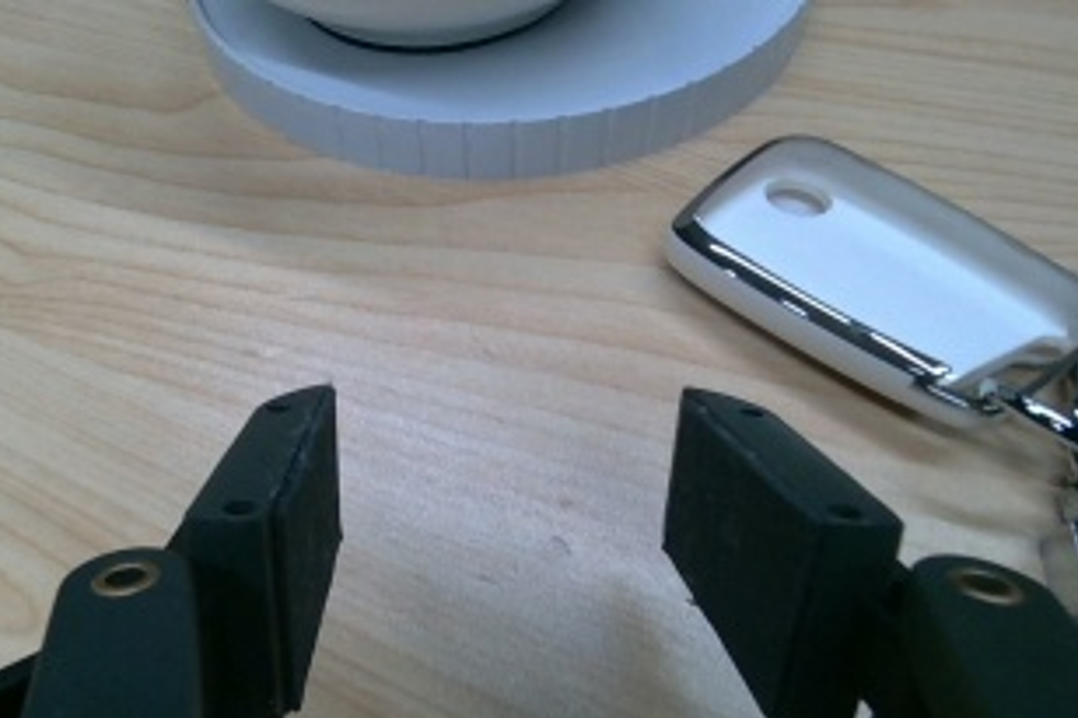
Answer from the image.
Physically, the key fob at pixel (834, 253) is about 6.7 cm in length.
